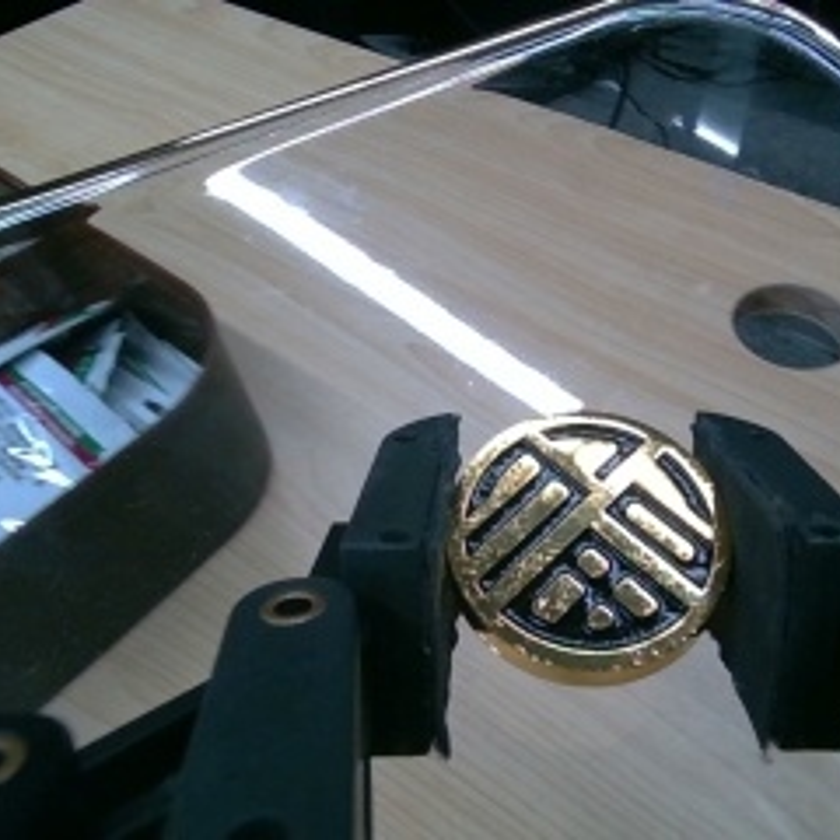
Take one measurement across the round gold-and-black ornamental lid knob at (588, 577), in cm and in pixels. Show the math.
True span ~ 3.2 cm
Edge pixels: (588, 414), (588, 684)
Apparent span = 684 - 414 = 270 px
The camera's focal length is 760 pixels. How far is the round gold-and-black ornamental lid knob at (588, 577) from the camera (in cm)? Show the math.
Distance = focal length * true span / apparent span = 760 * 3.2 / 270 = 9.0 cm
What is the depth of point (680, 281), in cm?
33.1
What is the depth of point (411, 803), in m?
0.205
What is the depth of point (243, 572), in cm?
25.1
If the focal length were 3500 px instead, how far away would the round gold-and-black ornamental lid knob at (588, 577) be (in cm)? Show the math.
Distance = focal length * true span / apparent span = 3500 * 3.2 / 270 = 41.5 cm
